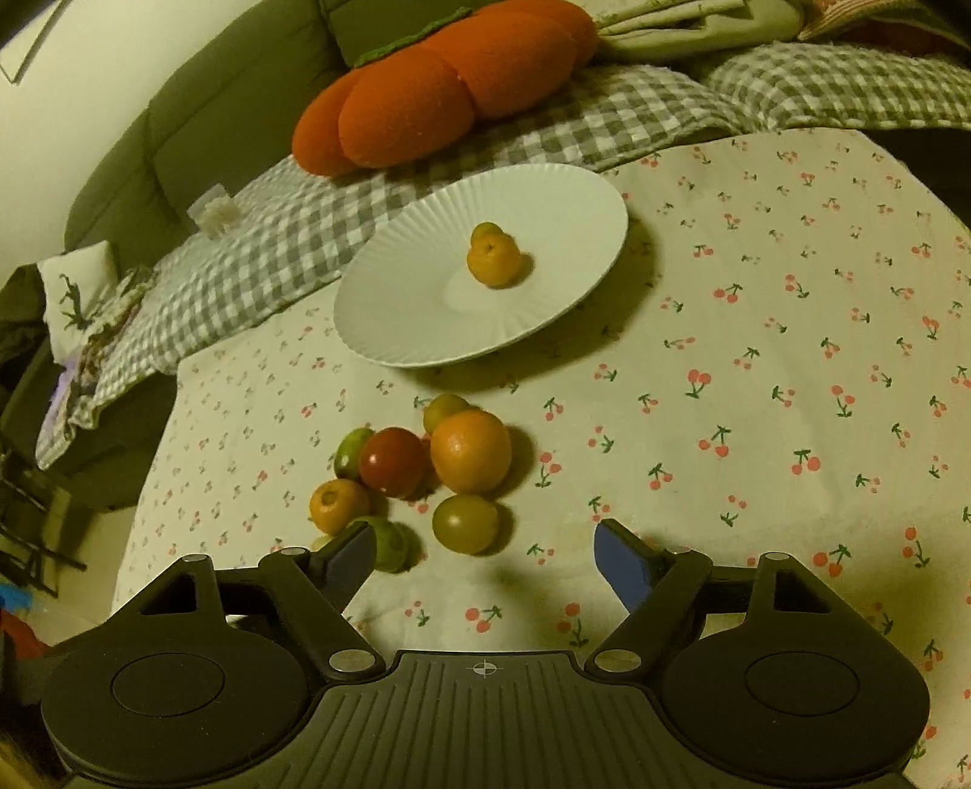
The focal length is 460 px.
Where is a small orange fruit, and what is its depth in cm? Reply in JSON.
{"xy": [493, 258], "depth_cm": 28.9}
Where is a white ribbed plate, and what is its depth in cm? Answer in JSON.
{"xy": [409, 305], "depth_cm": 32.1}
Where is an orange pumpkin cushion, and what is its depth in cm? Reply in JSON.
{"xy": [493, 64], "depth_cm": 30.1}
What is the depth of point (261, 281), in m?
0.441
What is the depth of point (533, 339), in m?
0.276
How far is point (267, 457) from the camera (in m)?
0.328
